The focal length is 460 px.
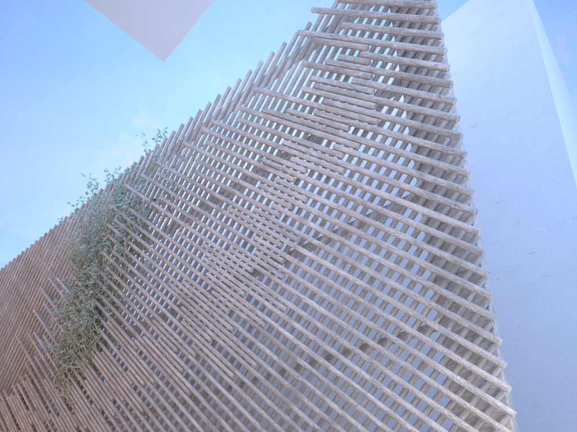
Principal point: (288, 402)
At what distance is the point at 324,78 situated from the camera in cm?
300

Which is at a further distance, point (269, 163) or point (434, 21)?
point (269, 163)

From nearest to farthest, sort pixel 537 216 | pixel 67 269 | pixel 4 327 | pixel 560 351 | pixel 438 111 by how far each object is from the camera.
pixel 438 111 < pixel 560 351 < pixel 537 216 < pixel 67 269 < pixel 4 327

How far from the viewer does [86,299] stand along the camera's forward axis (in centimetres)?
440

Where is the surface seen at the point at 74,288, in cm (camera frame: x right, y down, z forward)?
(-214, -114, 463)

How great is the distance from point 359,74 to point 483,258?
1.51 m

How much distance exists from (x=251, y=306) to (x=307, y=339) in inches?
19.6

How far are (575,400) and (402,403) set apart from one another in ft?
3.94

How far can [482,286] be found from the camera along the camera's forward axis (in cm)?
223

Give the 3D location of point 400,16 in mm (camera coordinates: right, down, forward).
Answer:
(654, -2260, 2709)

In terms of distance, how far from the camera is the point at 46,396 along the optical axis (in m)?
4.54

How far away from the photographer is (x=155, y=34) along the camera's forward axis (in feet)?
10.1

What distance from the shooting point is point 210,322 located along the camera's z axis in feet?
10.8

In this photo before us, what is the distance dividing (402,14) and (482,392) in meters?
2.31

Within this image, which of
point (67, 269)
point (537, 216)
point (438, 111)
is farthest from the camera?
point (67, 269)

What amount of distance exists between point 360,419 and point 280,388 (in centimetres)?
109

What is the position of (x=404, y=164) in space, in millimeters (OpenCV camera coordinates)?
(647, -1330, 2591)

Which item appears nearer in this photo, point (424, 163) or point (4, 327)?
point (424, 163)

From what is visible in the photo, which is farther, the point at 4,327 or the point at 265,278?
the point at 4,327

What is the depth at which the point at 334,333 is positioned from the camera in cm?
261

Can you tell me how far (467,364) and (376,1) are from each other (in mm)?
2415

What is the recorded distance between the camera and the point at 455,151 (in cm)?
235

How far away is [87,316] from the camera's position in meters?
4.12
